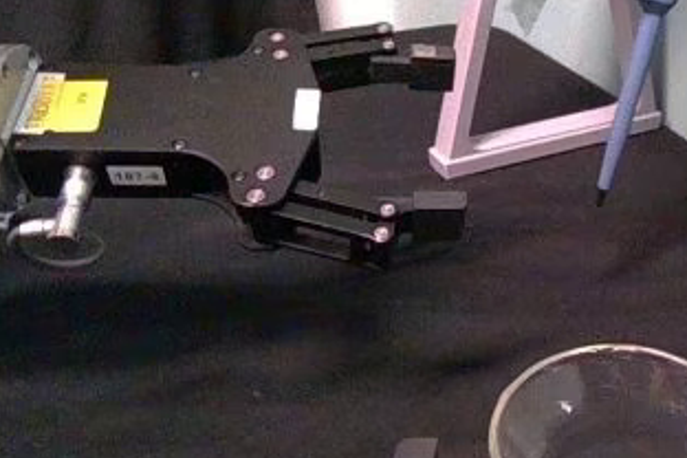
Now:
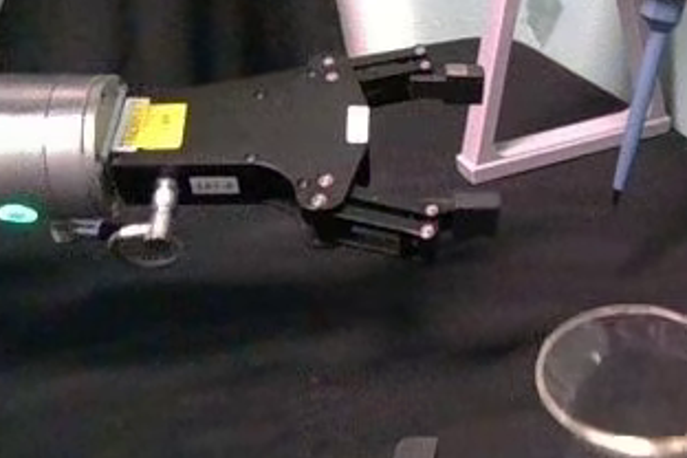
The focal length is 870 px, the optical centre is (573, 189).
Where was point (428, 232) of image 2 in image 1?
[382, 235]
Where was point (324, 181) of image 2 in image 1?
[264, 174]
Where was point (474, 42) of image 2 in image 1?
[451, 28]
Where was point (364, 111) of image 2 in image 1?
[314, 95]
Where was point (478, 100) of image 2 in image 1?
[450, 86]
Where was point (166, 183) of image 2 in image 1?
[78, 172]
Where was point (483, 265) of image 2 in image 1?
[453, 269]
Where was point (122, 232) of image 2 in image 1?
[22, 228]
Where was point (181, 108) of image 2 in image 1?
[101, 86]
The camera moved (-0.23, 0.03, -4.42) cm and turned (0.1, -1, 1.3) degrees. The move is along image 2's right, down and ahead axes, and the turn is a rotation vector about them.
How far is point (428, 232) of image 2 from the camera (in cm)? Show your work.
Same point in image 1: (382, 235)
Lens distortion: small
With the camera's turn undone = (382, 235) rotated by (-0.1, 1, -1.3) degrees = (399, 240)
Parallax in x = 399 − 428 = -29 px
Pixels from centre = 399 − 573 = -174 px
Depth = (focal length × move right − pixels from centre × move ahead) / parallax = (870 × (-0.23) − (-174) × (-4.42)) / (-29) = (-200.1 − 769.08) / (-29) = -969.18 / (-29) = 33.4 cm
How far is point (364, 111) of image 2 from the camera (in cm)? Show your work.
Same point in image 1: (314, 95)
Lens distortion: small
With the camera's turn undone = (314, 95) rotated by (-0.1, 1, -1.3) degrees = (328, 103)
Parallax in x = 328 − 364 = -36 px
Pixels from centre = 328 − 573 = -245 px
Depth = (focal length × move right − pixels from centre × move ahead) / parallax = (870 × (-0.23) − (-245) × (-4.42)) / (-36) = (-200.1 − 1082.9) / (-36) = -1283 / (-36) = 35.6 cm
